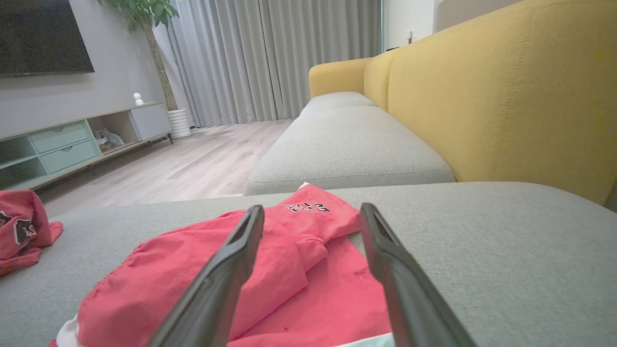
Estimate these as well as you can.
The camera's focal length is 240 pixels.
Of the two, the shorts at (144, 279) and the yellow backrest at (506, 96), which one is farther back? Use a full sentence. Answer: Depth comparison of the shorts at (144, 279) and the yellow backrest at (506, 96): the farther is the yellow backrest.
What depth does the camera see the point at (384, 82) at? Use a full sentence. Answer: The point at (384, 82) sits 1496 millimeters from the camera.
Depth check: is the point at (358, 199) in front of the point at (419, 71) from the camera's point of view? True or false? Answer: true
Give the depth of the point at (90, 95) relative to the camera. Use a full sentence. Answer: The point at (90, 95) appears at a camera distance of 2244 millimeters.
